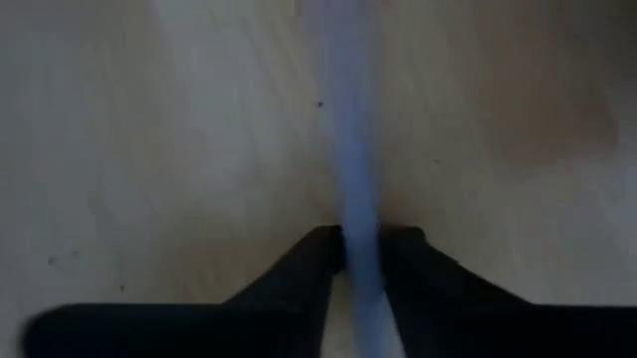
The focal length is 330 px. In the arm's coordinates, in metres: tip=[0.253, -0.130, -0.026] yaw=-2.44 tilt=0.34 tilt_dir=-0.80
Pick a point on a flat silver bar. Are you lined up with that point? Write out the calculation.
Flat silver bar: at (354, 149)
Spot straight below the gripper: (351, 236)
Offset right in the image: about -0.001 m
Offset up in the image: about 0.028 m
Image right, in the arm's axes = (cos(yaw), sin(yaw)) = (cos(-2.44), sin(-2.44)) = (-0.764, -0.645)
Image up, in the arm's axes = (-sin(yaw), cos(yaw)) = (0.645, -0.764)
Move = offset right * image right + offset up * image up = -0.001 * (-0.764, -0.645) + 0.028 * (0.645, -0.764) = (0.019, -0.021) m
Target = tip + move = (0.253, -0.130) + (0.019, -0.021) = (0.272, -0.151) m
Length of the move = sqrt(0.019^2 + (-0.021)^2) = 0.028 m
Lined up (within 0.02 m)? 0.028 >= 0.02, so no
